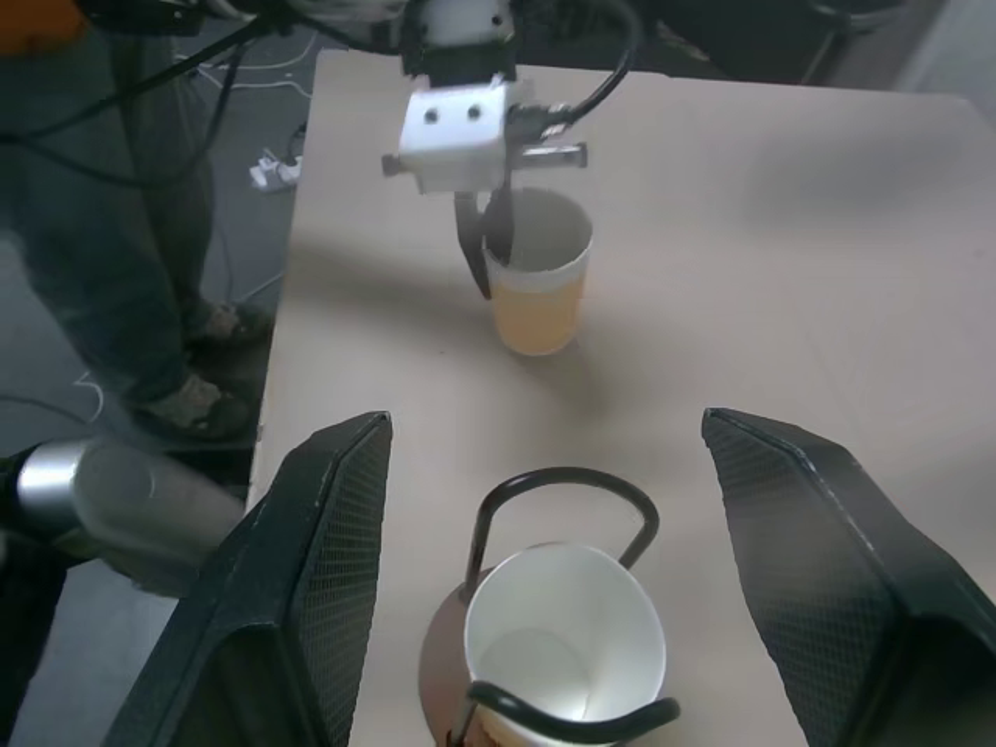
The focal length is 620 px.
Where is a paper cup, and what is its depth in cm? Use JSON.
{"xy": [562, 631], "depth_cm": 28.2}
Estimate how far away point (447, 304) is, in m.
0.435
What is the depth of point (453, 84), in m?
0.285
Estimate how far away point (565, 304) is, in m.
0.373
